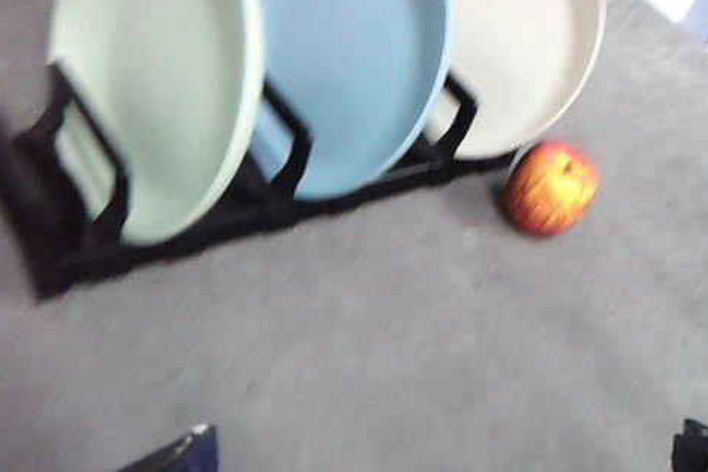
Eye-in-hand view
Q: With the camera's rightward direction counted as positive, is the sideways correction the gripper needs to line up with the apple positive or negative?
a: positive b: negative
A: a: positive
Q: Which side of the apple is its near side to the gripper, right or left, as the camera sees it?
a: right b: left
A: b: left
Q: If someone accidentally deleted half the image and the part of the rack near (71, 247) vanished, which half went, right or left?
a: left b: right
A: a: left
